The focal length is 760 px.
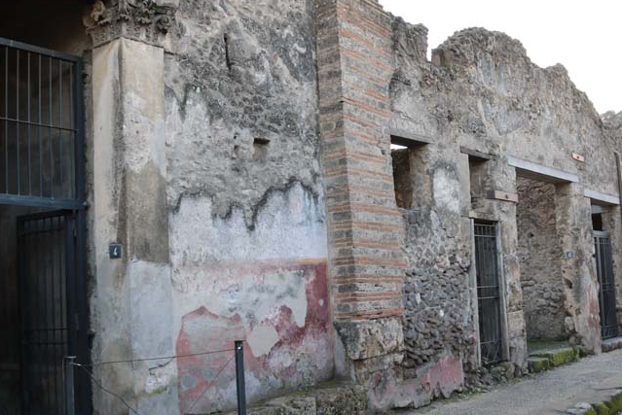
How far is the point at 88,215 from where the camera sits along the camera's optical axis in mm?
5375

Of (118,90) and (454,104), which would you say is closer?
(118,90)

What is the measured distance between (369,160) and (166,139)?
7.48ft

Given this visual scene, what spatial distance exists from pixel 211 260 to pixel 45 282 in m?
1.32

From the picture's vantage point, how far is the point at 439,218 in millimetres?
8148

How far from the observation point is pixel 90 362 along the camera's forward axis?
5.26m

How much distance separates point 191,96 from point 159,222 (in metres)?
1.01

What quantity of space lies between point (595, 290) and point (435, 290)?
4424 mm

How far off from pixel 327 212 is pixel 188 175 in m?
1.68

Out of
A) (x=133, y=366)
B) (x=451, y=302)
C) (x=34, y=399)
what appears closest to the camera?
(x=133, y=366)

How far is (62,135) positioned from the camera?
569cm

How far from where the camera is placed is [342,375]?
6627mm

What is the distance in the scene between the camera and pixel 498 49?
32.0 ft

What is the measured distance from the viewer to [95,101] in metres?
5.41

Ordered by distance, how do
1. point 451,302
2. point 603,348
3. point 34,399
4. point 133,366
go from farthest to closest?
point 603,348 → point 451,302 → point 34,399 → point 133,366

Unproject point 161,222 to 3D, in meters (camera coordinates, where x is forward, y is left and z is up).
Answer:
(5.30, 1.04, -0.10)

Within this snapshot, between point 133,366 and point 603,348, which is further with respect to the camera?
point 603,348

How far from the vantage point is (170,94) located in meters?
5.54

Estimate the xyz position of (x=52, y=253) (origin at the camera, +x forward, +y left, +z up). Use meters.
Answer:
(5.82, 1.96, -0.35)

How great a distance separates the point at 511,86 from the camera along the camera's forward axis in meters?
9.96

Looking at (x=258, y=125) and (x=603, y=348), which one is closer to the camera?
(x=258, y=125)

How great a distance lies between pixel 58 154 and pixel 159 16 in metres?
1.28

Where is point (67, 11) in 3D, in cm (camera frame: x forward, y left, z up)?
(575, 182, 147)
